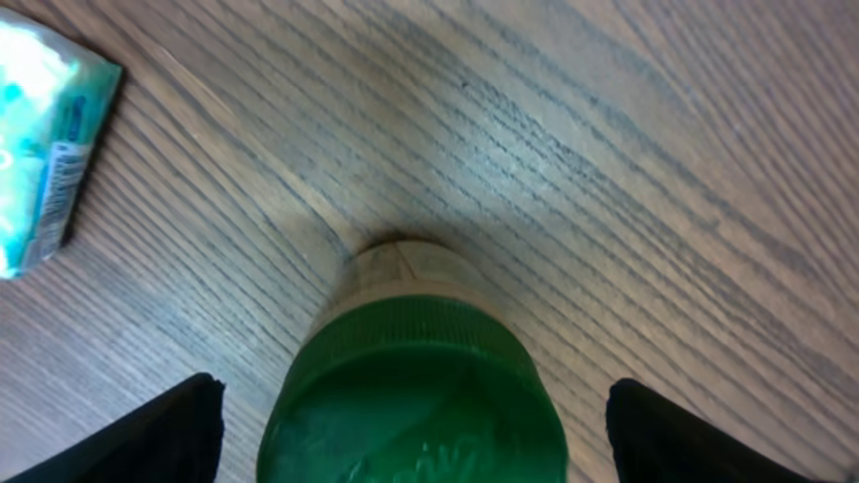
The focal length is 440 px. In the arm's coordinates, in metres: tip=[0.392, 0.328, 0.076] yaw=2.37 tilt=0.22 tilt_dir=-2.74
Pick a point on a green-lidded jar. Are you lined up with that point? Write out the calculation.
Green-lidded jar: at (412, 404)
Spot straight below the gripper: (424, 399)
Offset right in the picture ≈ -0.003 m
Offset up in the picture ≈ 0.006 m
Picture right, in the arm's axes = (cos(yaw), sin(yaw)) = (cos(2.37), sin(2.37)) = (-0.717, 0.697)
Picture up, in the arm's axes = (-sin(yaw), cos(yaw)) = (-0.697, -0.717)
Move = offset right × picture right + offset up × picture up = -0.003 × (-0.717, 0.697) + 0.006 × (-0.697, -0.717) = (-0.002, -0.006) m
New position = tip + move = (0.392, 0.328) + (-0.002, -0.006) = (0.390, 0.322) m
Length of the move = √((-0.002)² + (-0.006)²) = 0.006 m
Lined up (within 0.02 m)? 0.006 < 0.02, so yes
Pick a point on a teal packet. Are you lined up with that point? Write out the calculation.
Teal packet: at (58, 79)
Spot straight below the gripper: (424, 399)
Offset right in the picture ≈ -0.102 m
Offset up in the picture ≈ 0.071 m
Picture right, in the arm's axes = (cos(yaw), sin(yaw)) = (cos(2.37), sin(2.37)) = (-0.717, 0.697)
Picture up, in the arm's axes = (-sin(yaw), cos(yaw)) = (-0.697, -0.717)
Move = offset right × picture right + offset up × picture up = -0.102 × (-0.717, 0.697) + 0.071 × (-0.697, -0.717) = (0.024, -0.122) m
New position = tip + move = (0.392, 0.328) + (0.024, -0.122) = (0.416, 0.206) m
Length of the move = √(0.024² + (-0.122)²) = 0.124 m
Lined up (within 0.02 m)? 0.124 ≥ 0.02, so no
